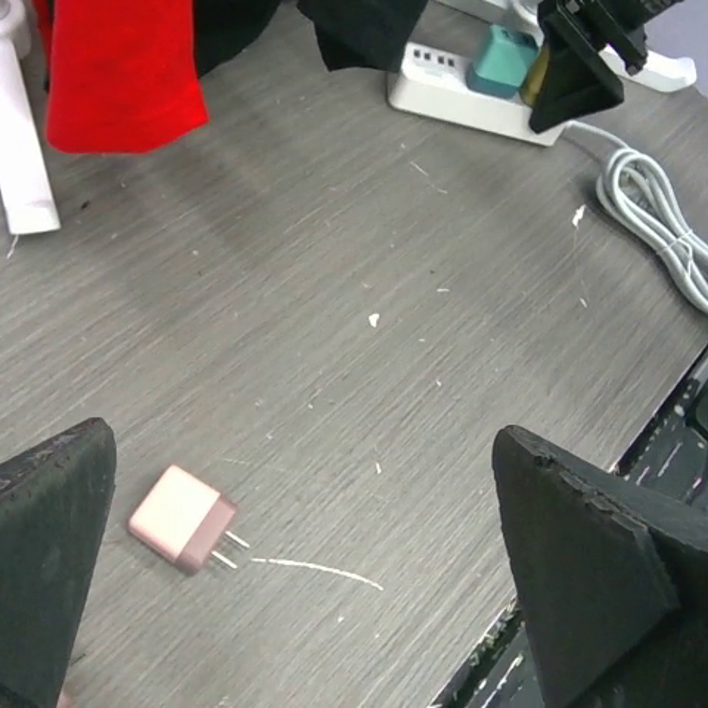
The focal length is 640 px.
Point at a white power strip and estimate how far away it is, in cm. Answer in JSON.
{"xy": [428, 92], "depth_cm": 53.2}
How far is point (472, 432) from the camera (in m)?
0.43
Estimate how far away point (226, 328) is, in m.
0.42
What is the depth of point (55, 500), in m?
0.11
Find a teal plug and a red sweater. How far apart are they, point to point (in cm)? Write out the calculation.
Teal plug: at (506, 59), depth ≈ 52.7 cm
Red sweater: at (118, 44), depth ≈ 27.0 cm
Offset in the image plane ≈ 27.0 cm
Depth offset = 52.7 - 27.0 = 25.7 cm
Distance = sqrt(offset in the image plane^2 + depth offset^2) = sqrt(27.0^2 + 25.7^2) = 37.3 cm
